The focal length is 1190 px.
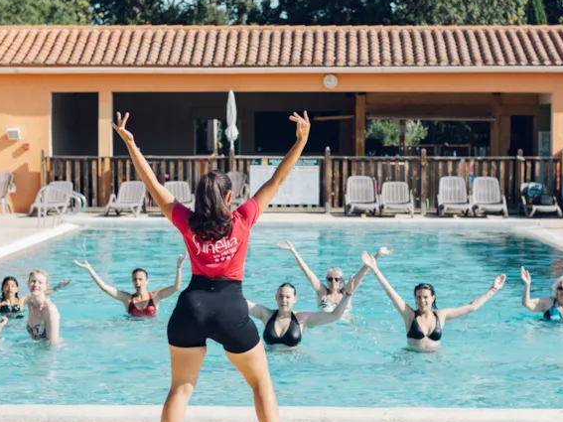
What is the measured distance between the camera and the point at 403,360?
9976 mm

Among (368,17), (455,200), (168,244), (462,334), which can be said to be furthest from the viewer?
(368,17)

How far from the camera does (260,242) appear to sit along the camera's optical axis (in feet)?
63.4

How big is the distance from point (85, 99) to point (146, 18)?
62.0 ft

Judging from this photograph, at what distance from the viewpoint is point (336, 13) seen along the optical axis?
47.0m

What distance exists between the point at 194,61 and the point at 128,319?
1310 cm

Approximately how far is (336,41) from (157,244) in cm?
854

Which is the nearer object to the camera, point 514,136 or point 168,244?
point 168,244

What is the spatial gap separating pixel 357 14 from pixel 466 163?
2424 centimetres

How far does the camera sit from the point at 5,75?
24235 millimetres

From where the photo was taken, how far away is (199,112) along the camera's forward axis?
1269 inches

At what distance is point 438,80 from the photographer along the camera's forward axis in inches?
946

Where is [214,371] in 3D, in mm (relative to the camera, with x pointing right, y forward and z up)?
(-525, 9422, -1270)

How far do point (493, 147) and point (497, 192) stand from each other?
524cm

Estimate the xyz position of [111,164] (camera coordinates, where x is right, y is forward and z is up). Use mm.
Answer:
(-3444, 24153, 947)

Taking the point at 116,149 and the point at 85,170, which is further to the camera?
the point at 116,149

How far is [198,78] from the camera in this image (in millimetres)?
24288

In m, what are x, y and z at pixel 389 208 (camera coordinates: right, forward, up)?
(2.08, 22.98, 0.06)

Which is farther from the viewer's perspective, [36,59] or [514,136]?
[514,136]

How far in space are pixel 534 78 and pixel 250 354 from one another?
64.8 feet

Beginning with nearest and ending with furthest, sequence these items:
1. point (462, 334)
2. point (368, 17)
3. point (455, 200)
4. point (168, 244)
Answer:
1. point (462, 334)
2. point (168, 244)
3. point (455, 200)
4. point (368, 17)

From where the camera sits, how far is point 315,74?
78.6ft

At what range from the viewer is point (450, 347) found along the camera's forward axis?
10.6 m
